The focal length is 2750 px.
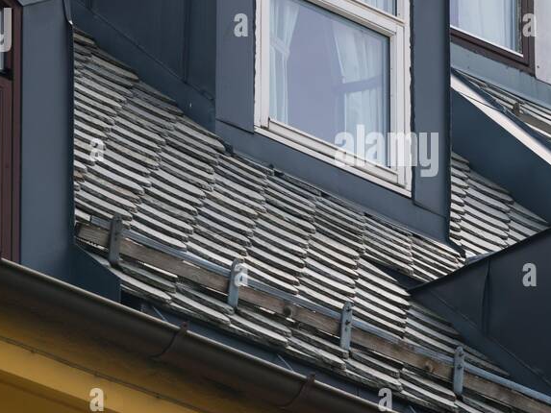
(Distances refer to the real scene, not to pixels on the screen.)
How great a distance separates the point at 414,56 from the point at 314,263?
1.95 meters

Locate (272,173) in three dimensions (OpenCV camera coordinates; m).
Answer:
(-0.01, -0.16, 13.63)

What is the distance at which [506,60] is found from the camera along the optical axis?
17.2m

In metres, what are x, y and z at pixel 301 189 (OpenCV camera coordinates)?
(0.13, -0.08, 13.69)

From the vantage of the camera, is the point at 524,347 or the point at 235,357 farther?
the point at 524,347

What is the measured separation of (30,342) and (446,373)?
2477 mm

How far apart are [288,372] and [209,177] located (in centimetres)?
234

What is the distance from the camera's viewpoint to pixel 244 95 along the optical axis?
45.1ft

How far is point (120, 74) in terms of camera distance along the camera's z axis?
13900 mm

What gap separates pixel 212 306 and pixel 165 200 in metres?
1.12

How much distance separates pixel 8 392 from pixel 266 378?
1056 mm

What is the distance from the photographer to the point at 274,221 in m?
13.1

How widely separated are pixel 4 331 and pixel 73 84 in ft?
6.80

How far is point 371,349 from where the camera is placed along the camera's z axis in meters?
12.1

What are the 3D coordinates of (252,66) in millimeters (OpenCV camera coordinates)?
(-116, -702, 13802)

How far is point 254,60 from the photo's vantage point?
13818mm

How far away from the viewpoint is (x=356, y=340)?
12.0 m

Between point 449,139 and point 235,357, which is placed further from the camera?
point 449,139

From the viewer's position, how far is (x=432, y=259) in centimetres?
1401

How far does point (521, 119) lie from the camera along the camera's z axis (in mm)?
16686

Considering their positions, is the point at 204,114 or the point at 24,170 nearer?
the point at 24,170
